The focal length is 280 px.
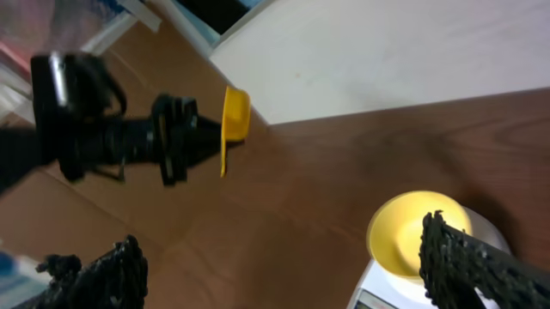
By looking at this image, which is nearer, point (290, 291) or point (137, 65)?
point (290, 291)

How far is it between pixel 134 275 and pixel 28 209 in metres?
0.943

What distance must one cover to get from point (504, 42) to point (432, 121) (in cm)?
17.5

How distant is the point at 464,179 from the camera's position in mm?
434

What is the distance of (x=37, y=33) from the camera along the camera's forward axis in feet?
2.561

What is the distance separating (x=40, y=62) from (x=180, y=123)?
147 mm

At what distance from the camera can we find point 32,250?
0.777 m

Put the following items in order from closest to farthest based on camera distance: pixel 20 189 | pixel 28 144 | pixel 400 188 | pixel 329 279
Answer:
pixel 28 144 < pixel 329 279 < pixel 400 188 < pixel 20 189

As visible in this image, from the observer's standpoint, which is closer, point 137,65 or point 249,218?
point 249,218

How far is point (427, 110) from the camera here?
60.0 cm

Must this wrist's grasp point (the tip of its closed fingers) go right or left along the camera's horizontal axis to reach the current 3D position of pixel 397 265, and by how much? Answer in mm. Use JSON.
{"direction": "right", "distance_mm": 163}

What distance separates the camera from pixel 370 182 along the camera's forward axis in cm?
56.5

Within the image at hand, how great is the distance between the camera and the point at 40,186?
0.787m

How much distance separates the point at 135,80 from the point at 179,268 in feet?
2.013

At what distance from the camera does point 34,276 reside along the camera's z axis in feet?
2.562

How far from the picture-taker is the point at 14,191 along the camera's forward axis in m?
0.755

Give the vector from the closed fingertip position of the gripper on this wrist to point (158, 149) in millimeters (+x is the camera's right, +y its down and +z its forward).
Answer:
(-128, -38, 219)

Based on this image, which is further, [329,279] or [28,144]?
[329,279]

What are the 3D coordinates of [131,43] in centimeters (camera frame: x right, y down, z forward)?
(-46.0, -35.8, 90.2)

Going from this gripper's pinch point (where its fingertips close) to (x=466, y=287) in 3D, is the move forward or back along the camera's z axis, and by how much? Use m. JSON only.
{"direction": "back", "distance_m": 0.029}

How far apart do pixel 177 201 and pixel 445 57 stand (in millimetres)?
875

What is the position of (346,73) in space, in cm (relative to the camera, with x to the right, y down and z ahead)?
(18.4, -19.7, 68.7)

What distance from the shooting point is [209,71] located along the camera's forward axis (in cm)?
103.4

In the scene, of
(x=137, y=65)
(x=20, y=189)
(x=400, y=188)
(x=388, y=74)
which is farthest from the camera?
(x=137, y=65)

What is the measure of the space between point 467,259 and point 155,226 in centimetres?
100.4

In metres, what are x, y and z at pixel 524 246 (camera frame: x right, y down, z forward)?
(0.299, 0.111, 0.327)

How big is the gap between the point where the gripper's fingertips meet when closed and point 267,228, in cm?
60.7
